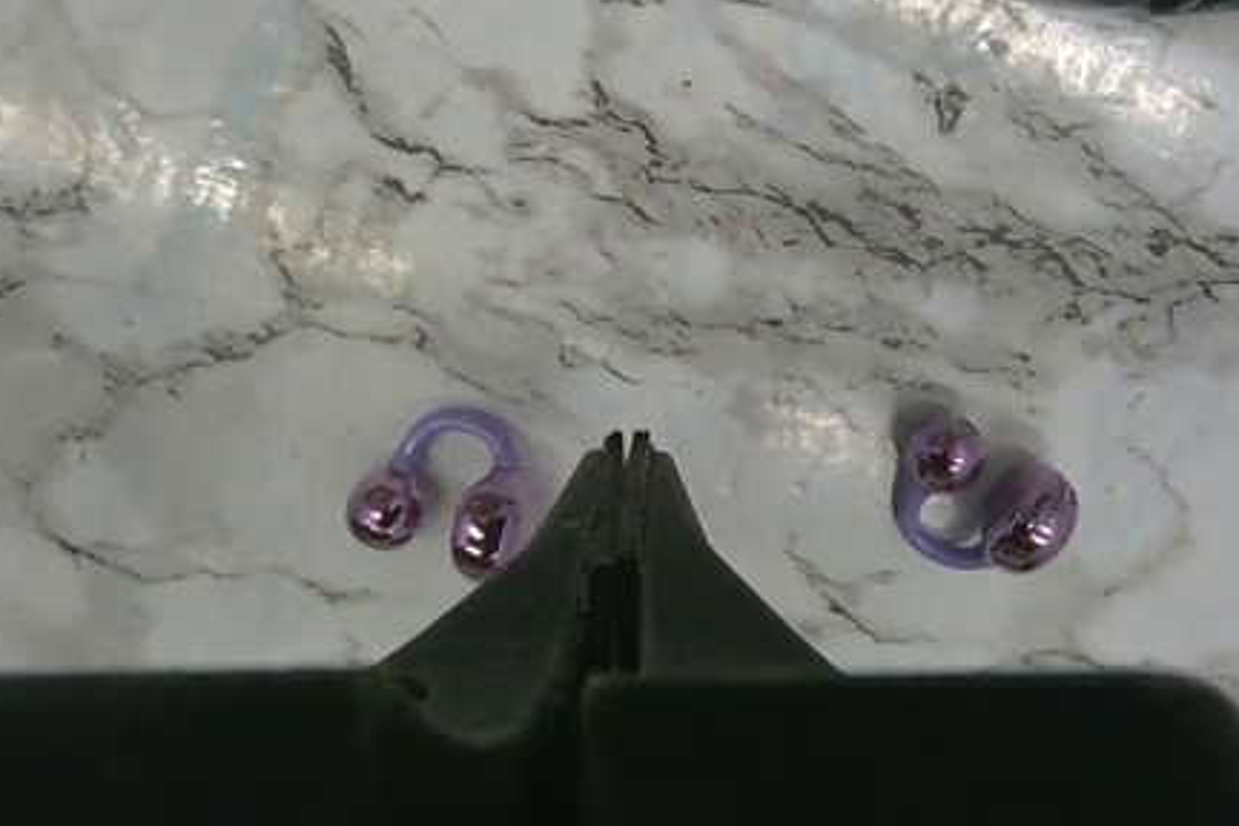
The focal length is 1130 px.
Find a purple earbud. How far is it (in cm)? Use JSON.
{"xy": [1028, 509], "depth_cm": 17.6}
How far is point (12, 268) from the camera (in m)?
0.17
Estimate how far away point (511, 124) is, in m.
0.17
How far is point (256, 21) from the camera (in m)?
0.16
